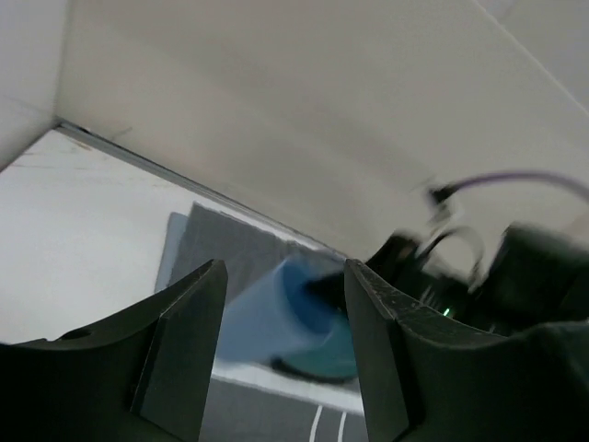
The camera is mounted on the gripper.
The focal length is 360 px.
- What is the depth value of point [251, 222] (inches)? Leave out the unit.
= 30.7
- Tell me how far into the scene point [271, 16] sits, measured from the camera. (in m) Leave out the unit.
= 0.582
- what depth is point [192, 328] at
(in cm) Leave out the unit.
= 10.3
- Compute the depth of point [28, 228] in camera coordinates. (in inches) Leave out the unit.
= 19.2
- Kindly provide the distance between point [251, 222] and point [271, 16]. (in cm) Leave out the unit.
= 39.2
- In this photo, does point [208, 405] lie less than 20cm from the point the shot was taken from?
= no
